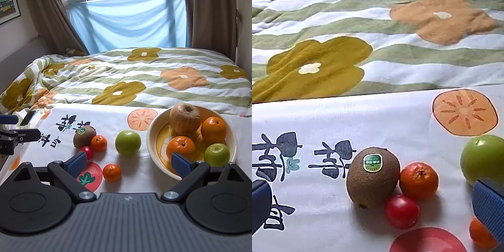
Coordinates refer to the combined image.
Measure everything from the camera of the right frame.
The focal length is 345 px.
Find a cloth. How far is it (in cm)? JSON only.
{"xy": [322, 214], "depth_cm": 32.2}
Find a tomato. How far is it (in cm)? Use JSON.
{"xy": [401, 211], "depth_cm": 30.0}
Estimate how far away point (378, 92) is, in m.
0.691
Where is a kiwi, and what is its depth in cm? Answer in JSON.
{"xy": [373, 177], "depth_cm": 31.3}
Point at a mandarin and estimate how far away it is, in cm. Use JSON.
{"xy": [419, 181], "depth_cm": 31.8}
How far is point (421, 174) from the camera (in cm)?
32.0
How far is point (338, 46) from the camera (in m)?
0.822
